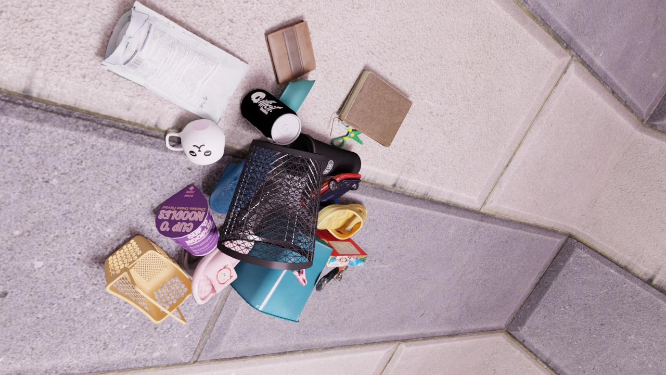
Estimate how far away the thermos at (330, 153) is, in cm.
122.5
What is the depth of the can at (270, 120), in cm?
103.2
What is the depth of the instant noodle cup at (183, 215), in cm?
109.4
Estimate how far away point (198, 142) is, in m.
0.96
